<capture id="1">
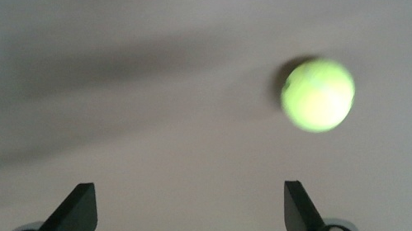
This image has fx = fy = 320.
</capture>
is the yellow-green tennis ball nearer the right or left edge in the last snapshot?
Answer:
right
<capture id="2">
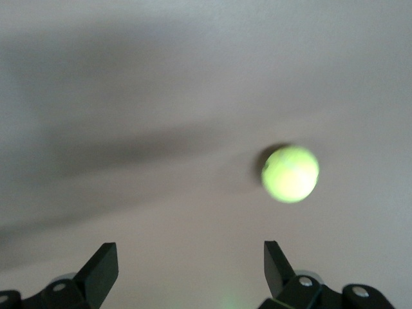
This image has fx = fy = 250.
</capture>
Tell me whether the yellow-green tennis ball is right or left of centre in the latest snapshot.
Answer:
right
